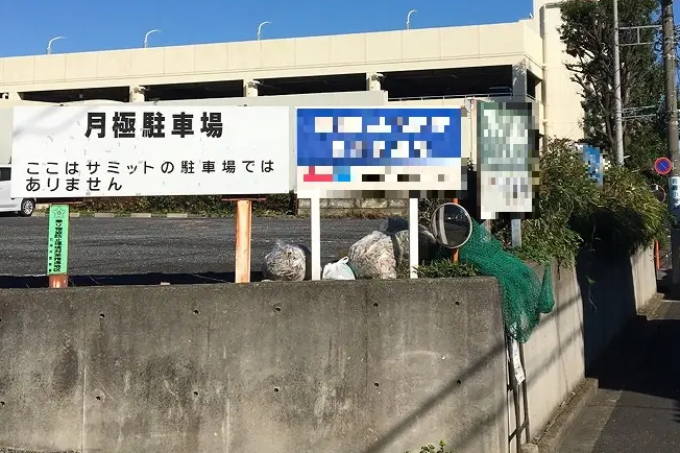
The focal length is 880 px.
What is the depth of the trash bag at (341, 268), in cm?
702.0
